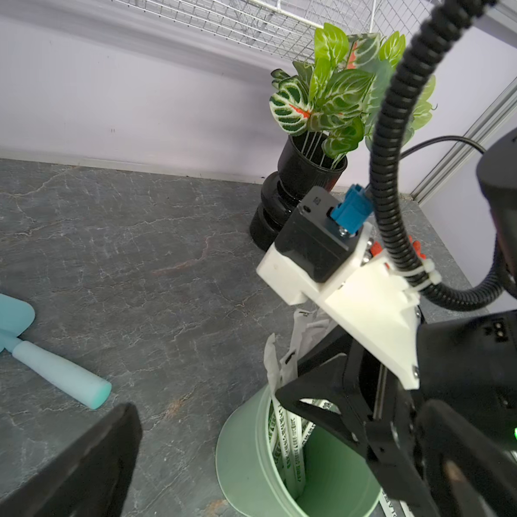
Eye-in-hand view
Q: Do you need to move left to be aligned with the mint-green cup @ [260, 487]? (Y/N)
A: Y
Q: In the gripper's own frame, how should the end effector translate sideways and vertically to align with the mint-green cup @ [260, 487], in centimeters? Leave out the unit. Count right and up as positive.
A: [-1.1, -15.8]
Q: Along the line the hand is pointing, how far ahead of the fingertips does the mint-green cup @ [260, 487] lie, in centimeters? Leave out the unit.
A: 6.0
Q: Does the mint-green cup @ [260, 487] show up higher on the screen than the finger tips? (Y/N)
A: N
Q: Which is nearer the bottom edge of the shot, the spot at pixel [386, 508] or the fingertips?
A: the spot at pixel [386, 508]
